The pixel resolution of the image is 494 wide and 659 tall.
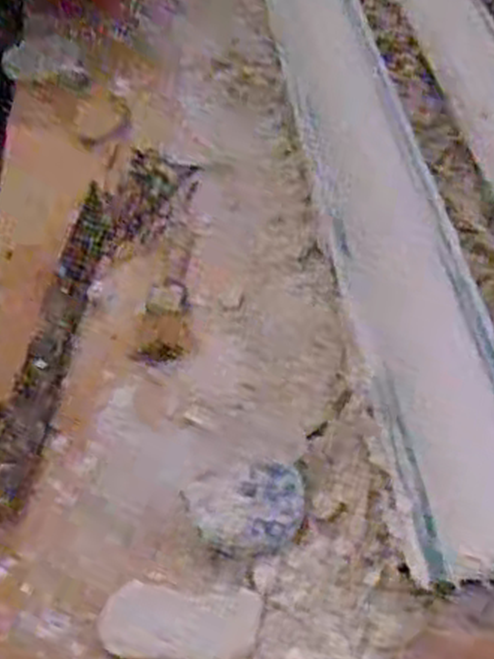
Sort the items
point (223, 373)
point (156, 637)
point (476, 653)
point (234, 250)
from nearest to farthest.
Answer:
point (476, 653) → point (156, 637) → point (223, 373) → point (234, 250)

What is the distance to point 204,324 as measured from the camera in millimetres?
830

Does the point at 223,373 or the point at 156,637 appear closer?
the point at 156,637

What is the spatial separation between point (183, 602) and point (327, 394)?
20.7cm

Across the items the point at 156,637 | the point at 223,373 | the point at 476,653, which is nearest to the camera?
the point at 476,653

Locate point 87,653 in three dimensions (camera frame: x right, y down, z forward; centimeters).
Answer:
(-11.3, 23.0, 62.8)

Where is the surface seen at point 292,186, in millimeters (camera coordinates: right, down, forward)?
(49, -154, 931)

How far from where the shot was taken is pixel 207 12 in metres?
1.146

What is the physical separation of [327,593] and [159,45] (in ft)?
2.585

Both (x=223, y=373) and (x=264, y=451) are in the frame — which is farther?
(x=223, y=373)

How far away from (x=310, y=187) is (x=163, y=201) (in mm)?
169

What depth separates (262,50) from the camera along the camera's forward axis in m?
1.110

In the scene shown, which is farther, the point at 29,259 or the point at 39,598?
the point at 29,259

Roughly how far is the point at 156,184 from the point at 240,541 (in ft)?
1.550

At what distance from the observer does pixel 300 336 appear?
79.9 centimetres

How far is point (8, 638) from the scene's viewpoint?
65.1 centimetres

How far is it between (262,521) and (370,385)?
0.437 feet

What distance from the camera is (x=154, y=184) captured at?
38.98 inches

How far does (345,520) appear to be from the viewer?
65.7cm

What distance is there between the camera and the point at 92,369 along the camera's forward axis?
0.820m

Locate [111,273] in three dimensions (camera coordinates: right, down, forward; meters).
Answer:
(-0.137, -0.057, 0.894)

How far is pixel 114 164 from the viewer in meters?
1.027

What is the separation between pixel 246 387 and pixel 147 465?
11.1 cm
